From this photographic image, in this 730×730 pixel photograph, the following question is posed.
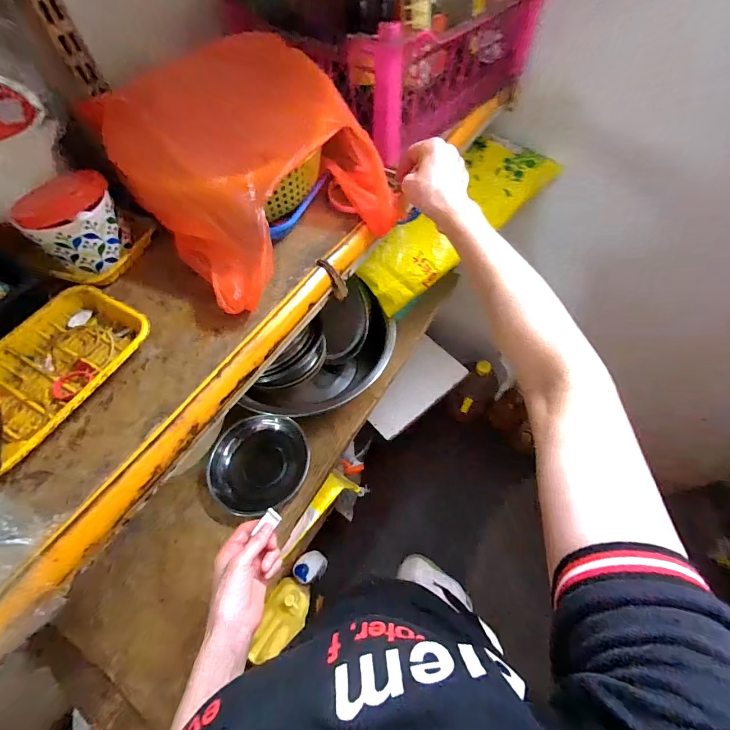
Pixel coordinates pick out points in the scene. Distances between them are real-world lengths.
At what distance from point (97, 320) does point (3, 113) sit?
0.757 ft

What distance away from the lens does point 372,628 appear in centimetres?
24.2

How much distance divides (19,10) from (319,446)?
2.107 feet

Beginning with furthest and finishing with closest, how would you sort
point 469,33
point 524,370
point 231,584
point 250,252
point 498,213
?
point 498,213, point 469,33, point 231,584, point 250,252, point 524,370

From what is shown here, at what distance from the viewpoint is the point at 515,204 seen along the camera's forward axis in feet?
2.43

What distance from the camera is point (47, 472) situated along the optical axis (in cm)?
28.7

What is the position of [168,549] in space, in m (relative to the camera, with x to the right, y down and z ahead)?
(-0.338, 0.317, 0.596)

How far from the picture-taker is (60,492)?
10.97 inches

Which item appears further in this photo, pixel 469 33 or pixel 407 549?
pixel 407 549

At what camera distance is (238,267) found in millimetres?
338

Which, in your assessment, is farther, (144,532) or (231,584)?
(144,532)

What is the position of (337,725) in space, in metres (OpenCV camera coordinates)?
(-0.015, 0.199, 0.191)

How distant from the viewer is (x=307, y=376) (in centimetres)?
68.7

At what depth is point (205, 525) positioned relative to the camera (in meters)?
0.63

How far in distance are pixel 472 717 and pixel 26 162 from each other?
0.60 metres

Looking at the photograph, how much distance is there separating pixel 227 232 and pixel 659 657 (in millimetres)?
405

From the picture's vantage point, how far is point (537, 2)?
0.57 metres

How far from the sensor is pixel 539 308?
1.042 ft

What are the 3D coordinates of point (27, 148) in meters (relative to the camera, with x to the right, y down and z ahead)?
(-0.359, -0.230, 0.369)

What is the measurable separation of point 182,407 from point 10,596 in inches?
6.41

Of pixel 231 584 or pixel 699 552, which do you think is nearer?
pixel 231 584

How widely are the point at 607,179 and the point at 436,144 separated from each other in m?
0.62

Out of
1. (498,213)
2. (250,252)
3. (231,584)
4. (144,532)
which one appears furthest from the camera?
(498,213)
